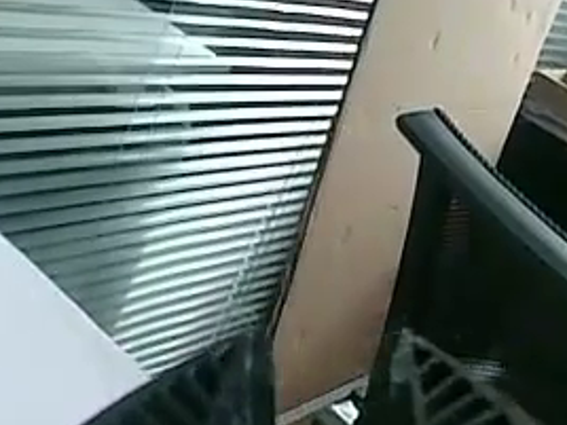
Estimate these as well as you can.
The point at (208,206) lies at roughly 1.04 m from the camera.
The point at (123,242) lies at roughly 0.97 m from the camera.
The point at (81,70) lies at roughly 0.82 m from the camera.
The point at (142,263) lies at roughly 1.01 m from the camera.
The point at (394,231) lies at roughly 1.13 m from the camera.
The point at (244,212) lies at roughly 1.08 m from the camera.
